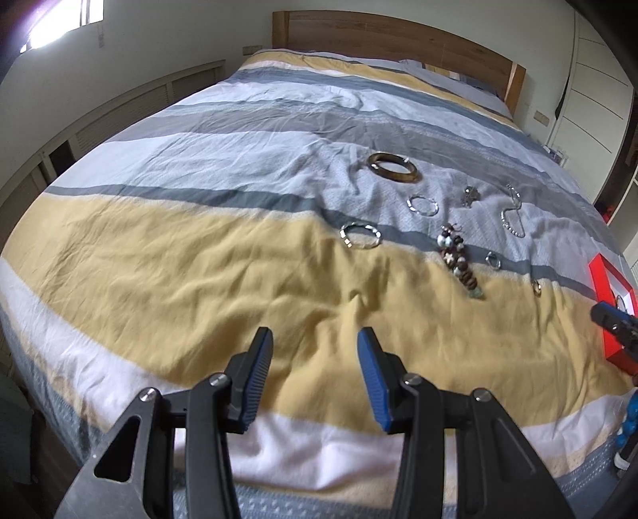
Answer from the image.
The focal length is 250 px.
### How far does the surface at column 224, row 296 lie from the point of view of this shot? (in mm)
175 mm

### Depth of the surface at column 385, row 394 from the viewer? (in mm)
70 mm

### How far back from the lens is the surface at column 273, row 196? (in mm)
249 mm

